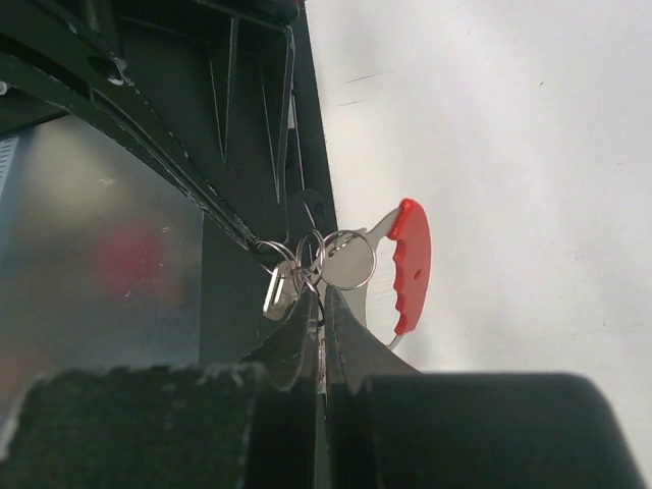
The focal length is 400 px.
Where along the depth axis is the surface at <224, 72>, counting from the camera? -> ~5.1 inches
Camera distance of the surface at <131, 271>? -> ~18.8 inches
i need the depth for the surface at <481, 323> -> ~14.6 inches
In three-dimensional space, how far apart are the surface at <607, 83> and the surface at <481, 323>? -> ~12.9 inches
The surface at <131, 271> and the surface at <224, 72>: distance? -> ~16.2 inches
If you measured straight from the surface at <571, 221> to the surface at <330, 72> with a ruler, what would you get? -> ~14.4 inches
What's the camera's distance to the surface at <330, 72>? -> ~22.1 inches
